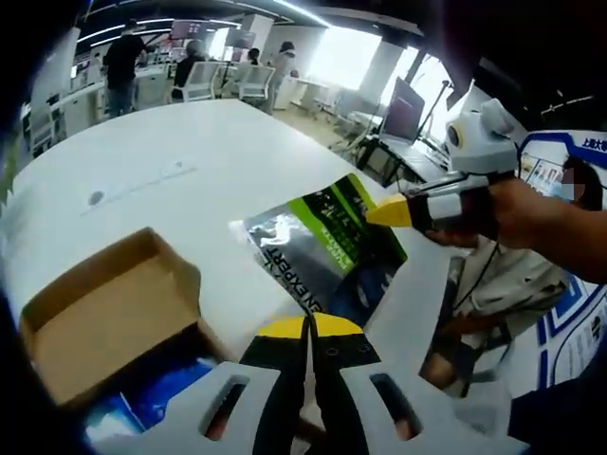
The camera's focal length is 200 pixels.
How far into the scene is the white table located at (190, 152), counting from the camera? I need it in centimeters. Reply in plain English.
Answer: The z-distance from the camera to the white table located at (190, 152) is 40.8cm.
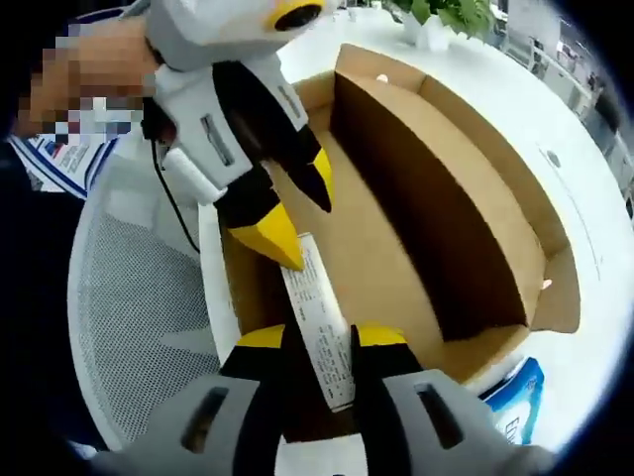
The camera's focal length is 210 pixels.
How far into the scene is the tube located at (319, 327), counting from the camera? I need it in centimeters. Reply in plain English.
Answer: The z-distance from the camera to the tube located at (319, 327) is 11.5cm.
